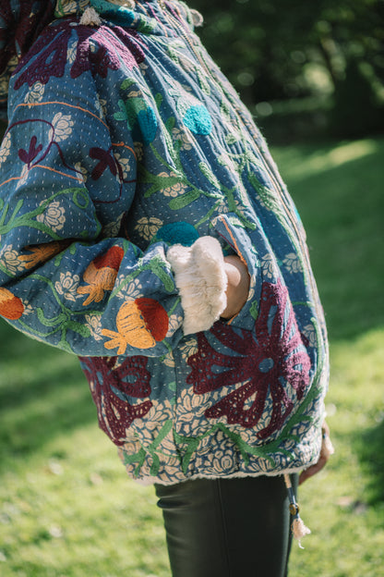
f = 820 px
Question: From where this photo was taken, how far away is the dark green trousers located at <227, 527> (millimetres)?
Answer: I'd estimate 1222 mm.

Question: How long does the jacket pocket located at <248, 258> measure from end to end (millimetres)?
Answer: I make the jacket pocket located at <248, 258> about 163 mm.

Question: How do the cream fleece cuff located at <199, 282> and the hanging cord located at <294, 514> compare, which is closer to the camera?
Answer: I'd say the cream fleece cuff.

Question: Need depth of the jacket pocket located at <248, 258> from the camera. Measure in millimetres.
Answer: I'd say 1134 mm.

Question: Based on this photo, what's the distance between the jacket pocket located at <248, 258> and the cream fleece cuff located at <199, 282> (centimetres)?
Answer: Around 11.2 cm.

